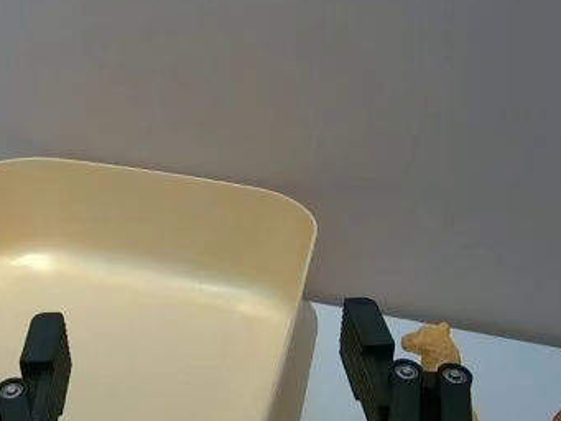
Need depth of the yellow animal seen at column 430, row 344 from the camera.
0.346 m

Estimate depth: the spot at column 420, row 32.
0.399 m

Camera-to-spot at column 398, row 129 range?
0.425 m

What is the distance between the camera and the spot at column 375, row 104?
0.421 m

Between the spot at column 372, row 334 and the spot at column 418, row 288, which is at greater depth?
The spot at column 418, row 288

